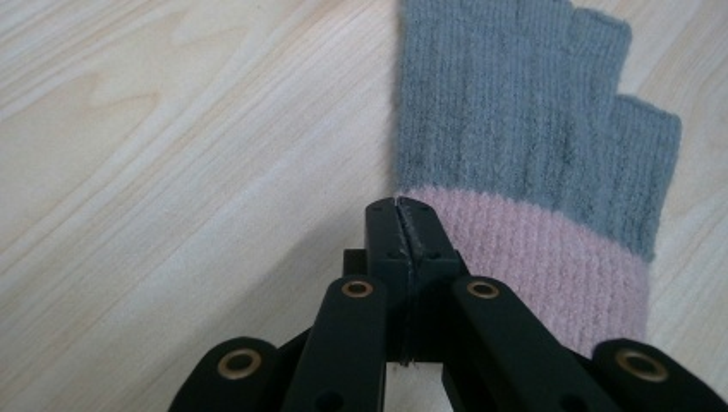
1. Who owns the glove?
Can't tell from the photo.
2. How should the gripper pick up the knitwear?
Pinch a fold of the fabric gently and lift slowly so the knit doesn't snag.
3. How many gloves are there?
One.
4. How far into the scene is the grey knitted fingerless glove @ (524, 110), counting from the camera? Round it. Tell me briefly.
Roughly 0.14m.
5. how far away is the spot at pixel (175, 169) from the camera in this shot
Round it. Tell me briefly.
0.13m, roughly.
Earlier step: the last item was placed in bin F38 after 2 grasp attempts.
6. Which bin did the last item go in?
The last item went in bin F38.
